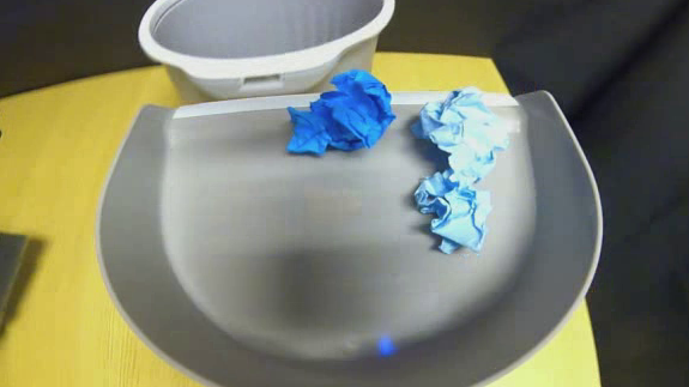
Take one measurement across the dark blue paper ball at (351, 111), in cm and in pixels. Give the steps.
Physical span ≈ 4.7 cm
Opposite edges: (290, 116), (390, 108)
Apparent span = √((390 − 290)² + (116 − 108)²) = 100 px
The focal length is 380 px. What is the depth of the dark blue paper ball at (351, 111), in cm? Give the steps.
Distance from the camera = focal length × physical span / apparent span = 380 × 4.7 / 100 = 17.9 cm
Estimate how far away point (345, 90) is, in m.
0.166
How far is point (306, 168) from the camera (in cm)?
18.0
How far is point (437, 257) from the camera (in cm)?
16.3
